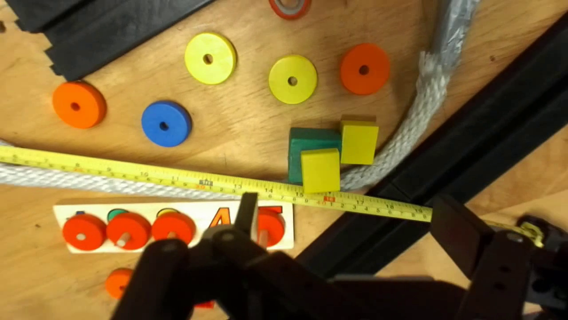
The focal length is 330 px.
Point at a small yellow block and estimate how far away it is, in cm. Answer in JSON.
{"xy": [321, 171], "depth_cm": 24.1}
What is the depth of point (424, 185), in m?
0.27
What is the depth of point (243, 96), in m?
0.26
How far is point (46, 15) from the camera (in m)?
0.22
